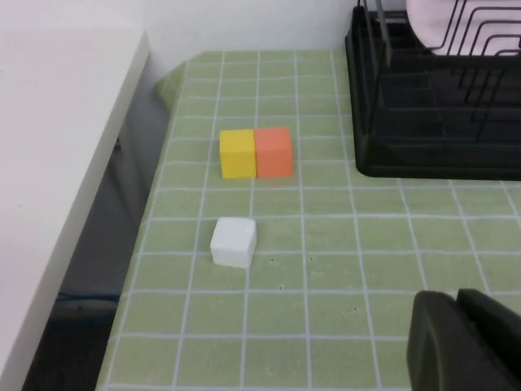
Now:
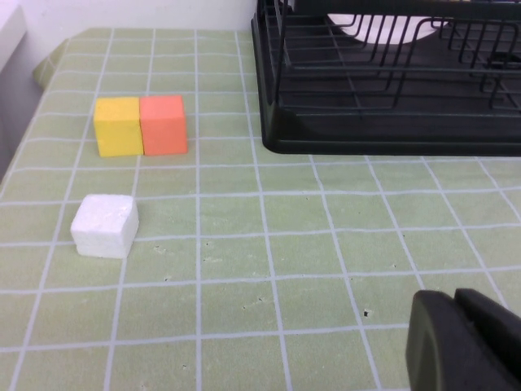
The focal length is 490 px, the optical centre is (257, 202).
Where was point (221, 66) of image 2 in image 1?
[319, 88]
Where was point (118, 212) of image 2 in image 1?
[244, 233]
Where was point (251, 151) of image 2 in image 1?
[346, 175]
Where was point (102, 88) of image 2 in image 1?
[219, 113]
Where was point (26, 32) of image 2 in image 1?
[149, 53]
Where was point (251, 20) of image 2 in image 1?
[345, 38]
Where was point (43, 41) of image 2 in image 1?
[163, 61]
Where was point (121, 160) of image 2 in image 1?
[239, 181]
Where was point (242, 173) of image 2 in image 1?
[338, 196]
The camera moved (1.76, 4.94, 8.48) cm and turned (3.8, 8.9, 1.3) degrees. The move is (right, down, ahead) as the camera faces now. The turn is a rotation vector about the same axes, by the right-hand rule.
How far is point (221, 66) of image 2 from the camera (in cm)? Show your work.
Match in image 1: (319, 88)
Lens distortion: small
With the camera's turn undone = (319, 88) rotated by (-3.8, -8.9, -1.3) degrees = (240, 122)
Shift in y = 122 - 66 = 56 px
Pixels from centre = 122 - 202 = -80 px
Depth = (focal length * move down - pixels from centre * move ahead) / shift = (490 * 4.94 - (-80) * 8.48) / 56 = (2420.6 - (-678.4)) / 56 = 3099 / 56 = 55.3 cm
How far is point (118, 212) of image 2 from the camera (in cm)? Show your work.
Match in image 1: (244, 233)
Lens distortion: small
With the camera's turn undone = (244, 233) rotated by (-3.8, -8.9, -1.3) degrees = (168, 268)
Shift in y = 268 - 212 = 56 px
Pixels from centre = 268 - 202 = 66 px
Depth = (focal length * move down - pixels from centre * move ahead) / shift = (490 * 4.94 - 66 * 8.48) / 56 = (2420.6 - 559.68) / 56 = 1860.92 / 56 = 33.2 cm
